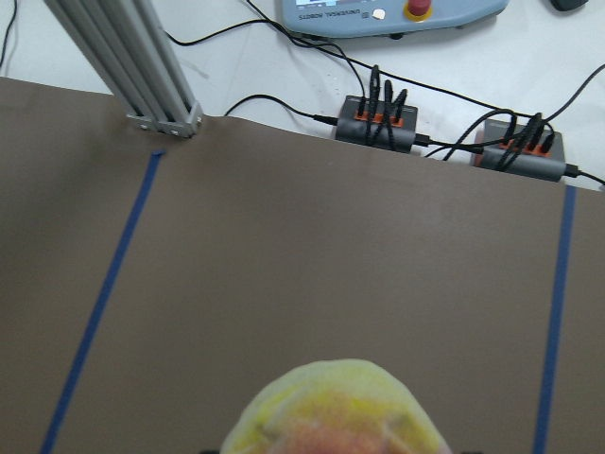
the point at (77, 434) depth value: 14.4 inches.
aluminium post pixel: (133, 66)
